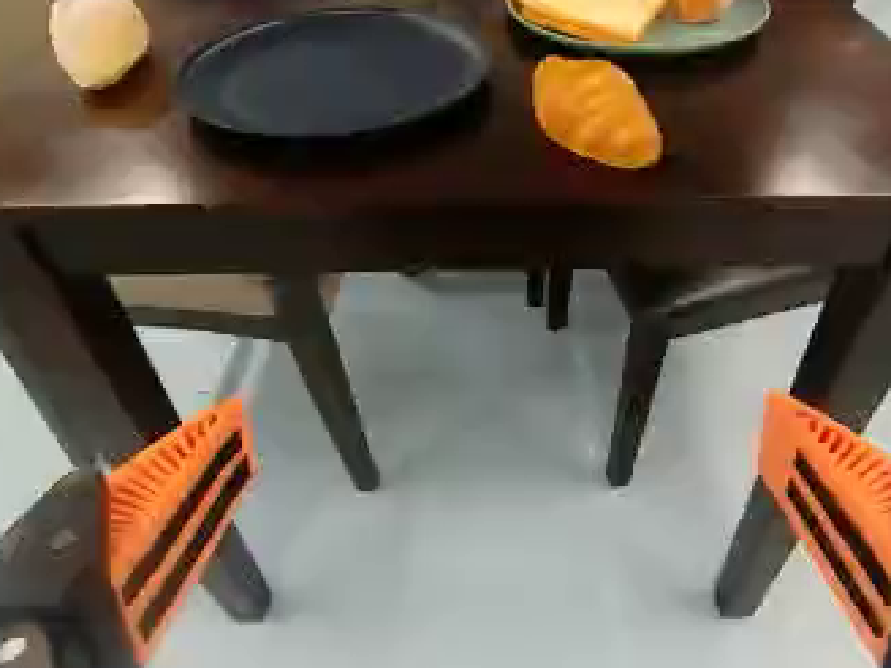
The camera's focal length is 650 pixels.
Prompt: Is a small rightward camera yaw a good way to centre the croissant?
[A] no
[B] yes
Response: [B]

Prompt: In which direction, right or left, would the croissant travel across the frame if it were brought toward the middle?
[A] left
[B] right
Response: [A]

